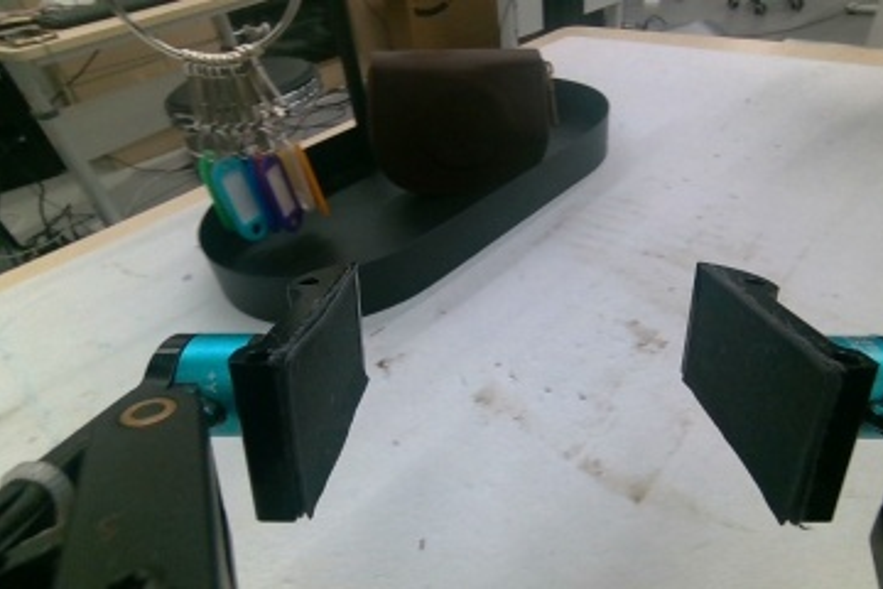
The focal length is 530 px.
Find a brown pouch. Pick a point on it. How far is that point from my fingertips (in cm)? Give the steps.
Where the fingertips would meet: at (527, 323), depth ≈ 11.2 cm
Brown pouch: at (462, 101), depth ≈ 29.9 cm
Ahead = object depth - fingertip depth = 29.9 - 11.2 = 18.7 cm
Right of the fingertips ≈ -1.9 cm
Down from the fingertips ≈ -11.4 cm
Straight-line distance = √(ahead² + right² + down²) = √(18.7² + (-1.9)² + (-11.4)²) = 22.0 cm
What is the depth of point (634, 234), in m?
0.293
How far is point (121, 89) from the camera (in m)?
1.499
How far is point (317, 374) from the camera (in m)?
0.083
